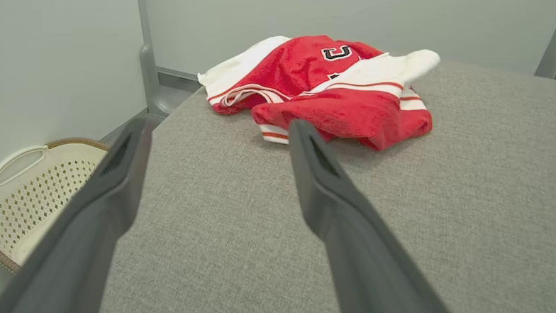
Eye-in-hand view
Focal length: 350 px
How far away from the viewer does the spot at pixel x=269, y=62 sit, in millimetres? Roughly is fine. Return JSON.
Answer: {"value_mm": 366}
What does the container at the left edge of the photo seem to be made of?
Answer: Cream-coloured plastic, perhaps woven
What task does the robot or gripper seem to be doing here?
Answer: It seems to be getting ready to pick up or fold the crumpled clothing on the grey surface.
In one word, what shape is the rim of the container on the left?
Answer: Curved
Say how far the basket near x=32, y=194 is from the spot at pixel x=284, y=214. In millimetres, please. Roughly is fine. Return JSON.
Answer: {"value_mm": 569}
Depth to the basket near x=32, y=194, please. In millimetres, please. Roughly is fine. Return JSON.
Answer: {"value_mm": 590}
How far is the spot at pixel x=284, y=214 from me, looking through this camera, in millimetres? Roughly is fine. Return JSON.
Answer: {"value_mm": 264}
